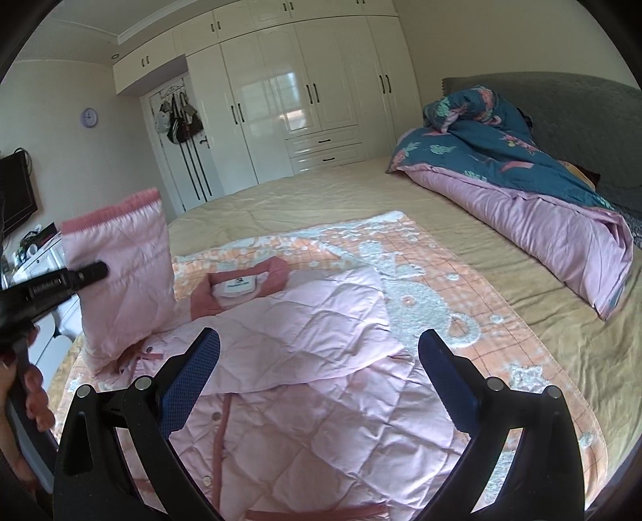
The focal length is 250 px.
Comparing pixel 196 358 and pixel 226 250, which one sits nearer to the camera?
pixel 196 358

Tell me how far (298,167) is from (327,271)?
7.331ft

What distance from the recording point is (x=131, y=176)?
2105mm

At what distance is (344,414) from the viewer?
24.0cm

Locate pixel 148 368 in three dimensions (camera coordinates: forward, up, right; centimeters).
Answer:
(31.5, -17.9, -28.8)

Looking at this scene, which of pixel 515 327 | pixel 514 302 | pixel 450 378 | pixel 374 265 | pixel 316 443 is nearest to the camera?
pixel 450 378

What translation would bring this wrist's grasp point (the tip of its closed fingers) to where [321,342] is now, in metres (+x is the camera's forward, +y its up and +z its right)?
(0.190, -0.069, 0.002)

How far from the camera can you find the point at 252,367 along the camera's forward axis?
296 millimetres

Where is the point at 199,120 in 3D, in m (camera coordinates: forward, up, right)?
(2.400, 1.755, -1.475)

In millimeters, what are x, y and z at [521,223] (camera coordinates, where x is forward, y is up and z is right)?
(429, 94, 476)

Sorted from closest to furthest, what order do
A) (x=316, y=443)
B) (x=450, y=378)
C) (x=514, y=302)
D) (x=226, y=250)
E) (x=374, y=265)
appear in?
(x=450, y=378) < (x=316, y=443) < (x=514, y=302) < (x=374, y=265) < (x=226, y=250)

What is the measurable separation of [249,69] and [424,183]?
222.8 centimetres

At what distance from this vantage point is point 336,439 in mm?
215

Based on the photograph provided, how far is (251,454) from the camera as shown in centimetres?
21.1

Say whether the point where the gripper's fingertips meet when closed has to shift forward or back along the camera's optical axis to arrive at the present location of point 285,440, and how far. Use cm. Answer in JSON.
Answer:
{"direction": "forward", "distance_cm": 9.6}

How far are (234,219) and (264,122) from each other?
5.509 feet

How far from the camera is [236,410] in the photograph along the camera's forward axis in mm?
270

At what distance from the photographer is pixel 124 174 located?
6.477 ft

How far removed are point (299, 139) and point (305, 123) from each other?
0.188m

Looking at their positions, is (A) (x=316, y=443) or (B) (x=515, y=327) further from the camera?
(B) (x=515, y=327)

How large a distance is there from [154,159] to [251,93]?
1707mm

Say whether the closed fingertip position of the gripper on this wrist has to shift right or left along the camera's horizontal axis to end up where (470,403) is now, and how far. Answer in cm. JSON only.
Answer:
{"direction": "right", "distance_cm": 4.7}

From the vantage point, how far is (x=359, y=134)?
7.673 ft

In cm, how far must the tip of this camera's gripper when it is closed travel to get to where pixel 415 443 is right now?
17.4

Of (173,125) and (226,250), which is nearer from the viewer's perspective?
(226,250)

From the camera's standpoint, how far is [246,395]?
0.957 ft

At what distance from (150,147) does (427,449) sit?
12.324ft
